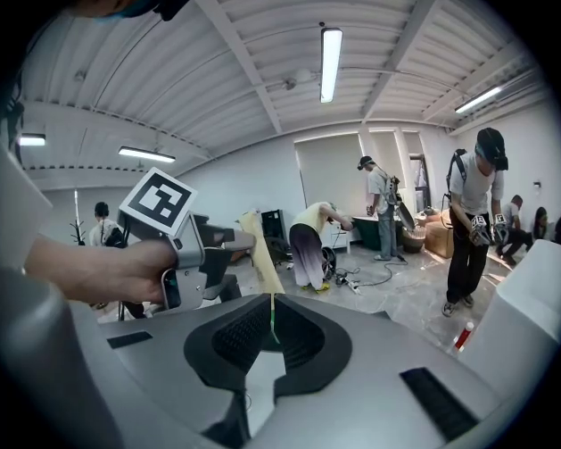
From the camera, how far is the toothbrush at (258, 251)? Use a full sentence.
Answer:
The toothbrush at (258, 251) appears at a camera distance of 23 cm.
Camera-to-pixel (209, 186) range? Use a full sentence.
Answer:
In this image, the depth of pixel (209, 186) is roughly 312 cm.
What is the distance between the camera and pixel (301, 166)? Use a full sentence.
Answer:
Pixel (301, 166) is at a depth of 286 cm.
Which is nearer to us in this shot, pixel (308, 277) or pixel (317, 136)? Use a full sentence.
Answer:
Of pixel (308, 277) and pixel (317, 136), the one in front from the camera's view is pixel (308, 277).
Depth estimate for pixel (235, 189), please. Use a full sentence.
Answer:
In this image, the depth of pixel (235, 189) is roughly 304 cm.
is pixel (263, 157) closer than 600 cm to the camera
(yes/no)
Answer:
yes
